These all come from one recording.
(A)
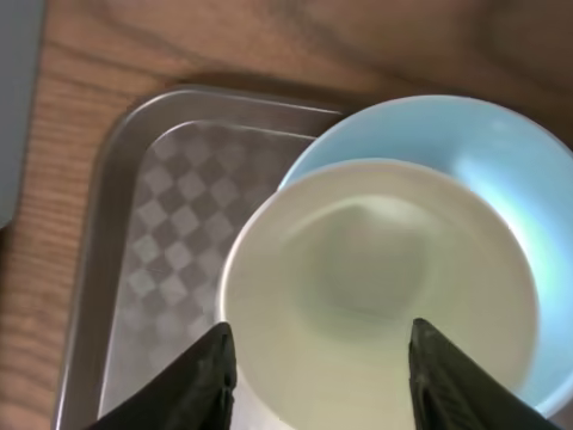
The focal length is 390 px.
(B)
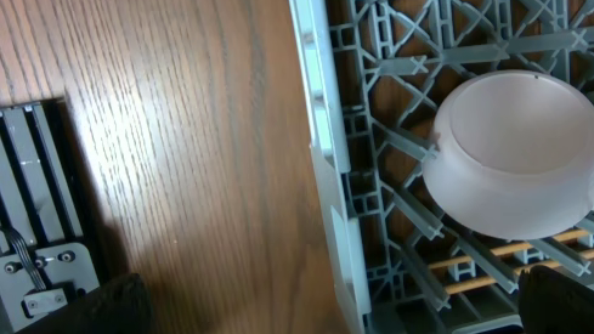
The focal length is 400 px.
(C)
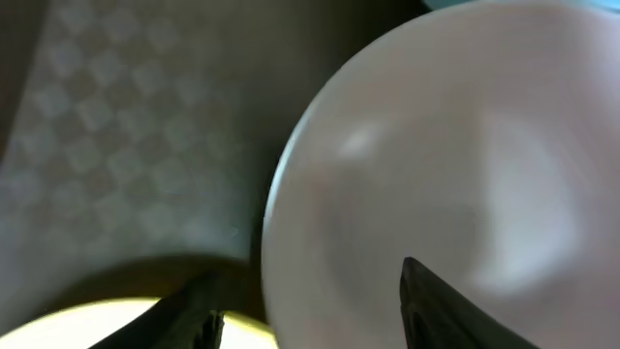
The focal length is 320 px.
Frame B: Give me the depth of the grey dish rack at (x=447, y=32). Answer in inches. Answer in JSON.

{"estimate_in": 11.6}

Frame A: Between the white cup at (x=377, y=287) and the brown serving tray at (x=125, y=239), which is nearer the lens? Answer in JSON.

{"estimate": "white cup"}

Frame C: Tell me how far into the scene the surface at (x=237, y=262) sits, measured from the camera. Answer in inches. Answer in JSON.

{"estimate_in": 4.7}

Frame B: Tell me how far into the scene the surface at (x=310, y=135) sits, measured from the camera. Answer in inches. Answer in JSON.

{"estimate_in": 12.6}

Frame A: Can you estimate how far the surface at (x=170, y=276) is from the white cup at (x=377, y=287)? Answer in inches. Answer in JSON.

{"estimate_in": 4.2}

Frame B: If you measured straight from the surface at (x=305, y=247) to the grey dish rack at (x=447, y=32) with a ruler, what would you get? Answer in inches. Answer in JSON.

{"estimate_in": 8.3}

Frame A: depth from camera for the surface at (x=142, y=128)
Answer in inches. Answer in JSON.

{"estimate_in": 8.0}

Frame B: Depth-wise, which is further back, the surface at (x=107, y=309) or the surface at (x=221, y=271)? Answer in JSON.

{"estimate": "surface at (x=221, y=271)"}

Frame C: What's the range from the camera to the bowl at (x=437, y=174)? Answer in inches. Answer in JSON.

{"estimate_in": 4.6}

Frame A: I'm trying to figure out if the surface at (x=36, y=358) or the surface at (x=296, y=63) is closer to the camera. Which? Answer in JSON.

{"estimate": "surface at (x=296, y=63)"}

